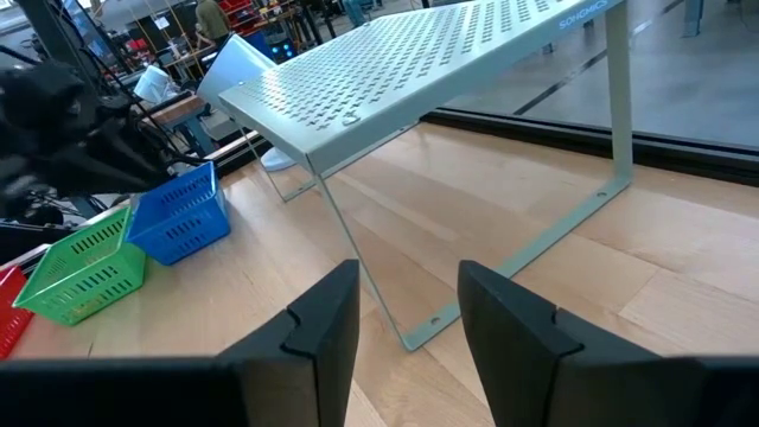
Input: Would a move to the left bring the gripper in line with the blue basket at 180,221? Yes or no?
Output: yes
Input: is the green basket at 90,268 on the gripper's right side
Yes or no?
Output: no
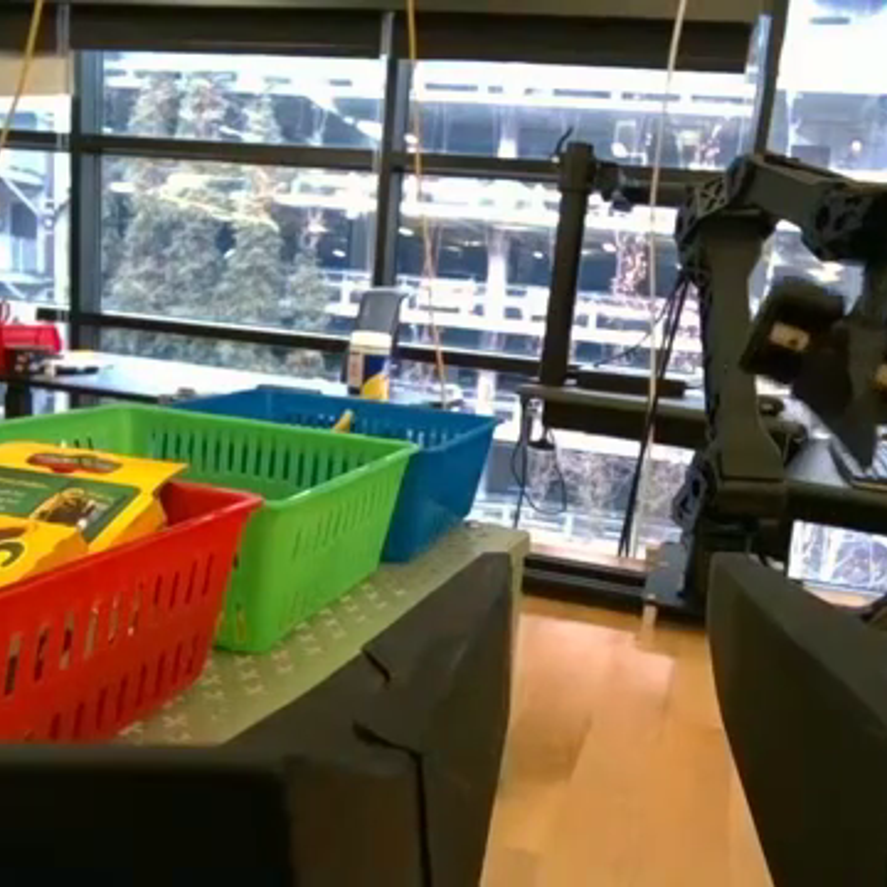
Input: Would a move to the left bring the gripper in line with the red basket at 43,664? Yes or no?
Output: yes
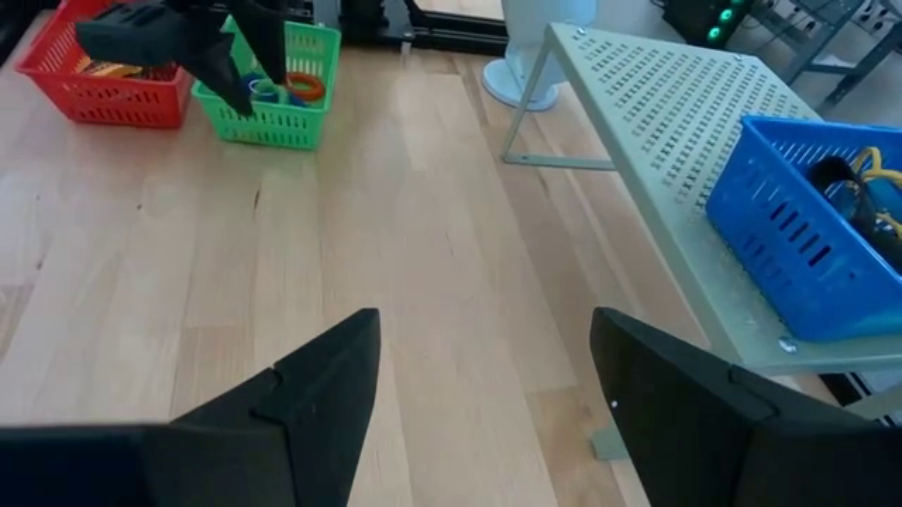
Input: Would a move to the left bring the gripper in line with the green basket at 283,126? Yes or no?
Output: yes
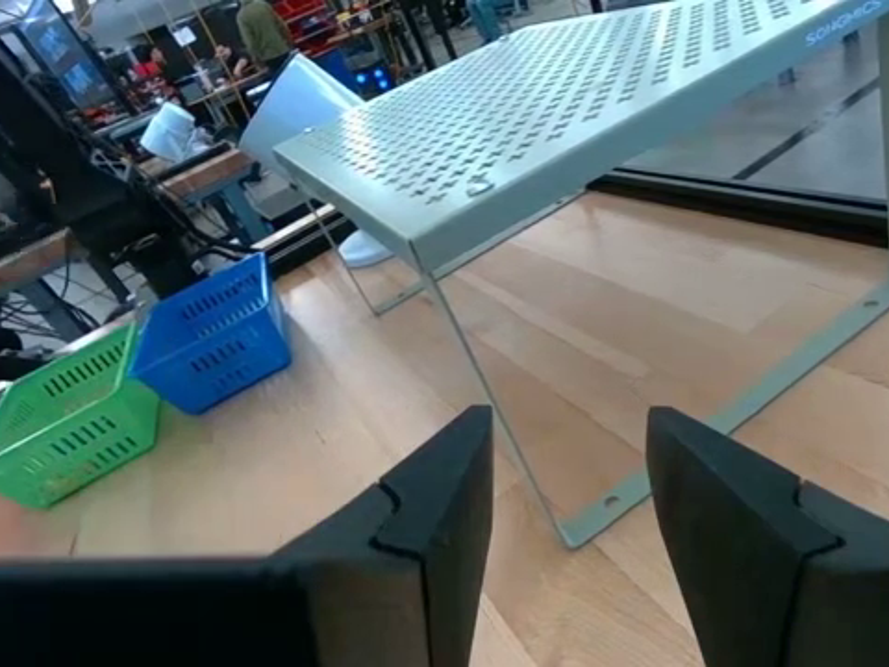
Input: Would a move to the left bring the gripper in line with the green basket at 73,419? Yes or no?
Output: yes
